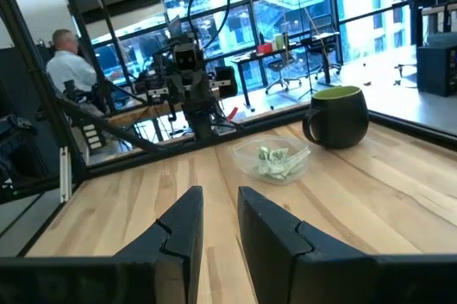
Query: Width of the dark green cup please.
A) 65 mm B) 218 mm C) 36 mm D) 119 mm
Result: D) 119 mm
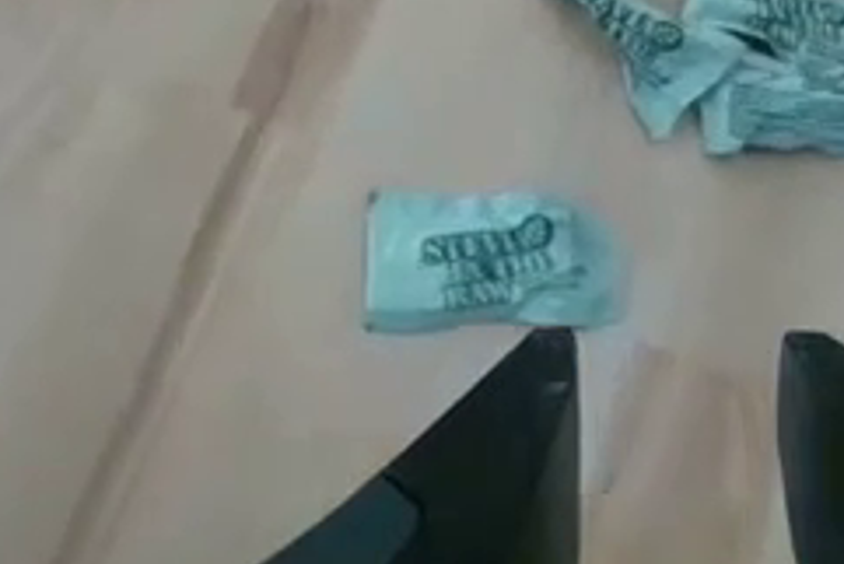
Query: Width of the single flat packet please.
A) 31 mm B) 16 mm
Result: A) 31 mm
